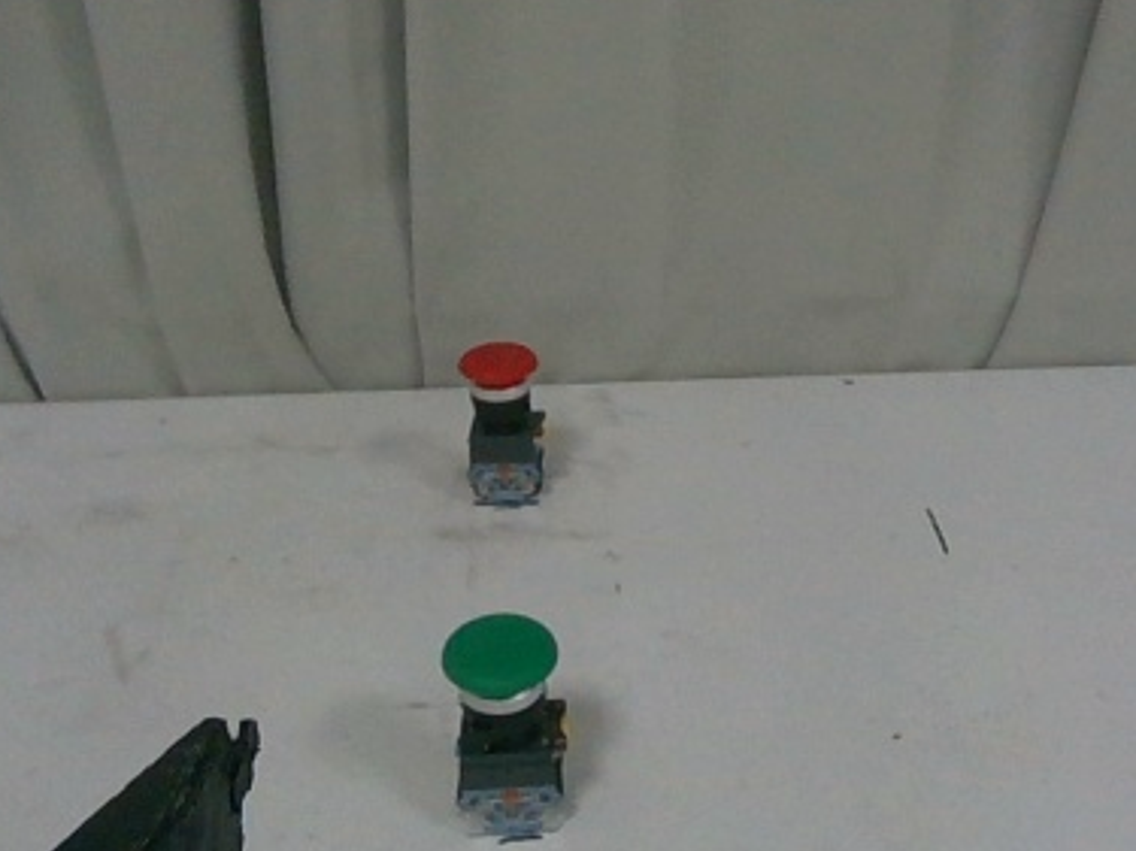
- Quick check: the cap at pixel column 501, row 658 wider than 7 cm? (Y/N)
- N
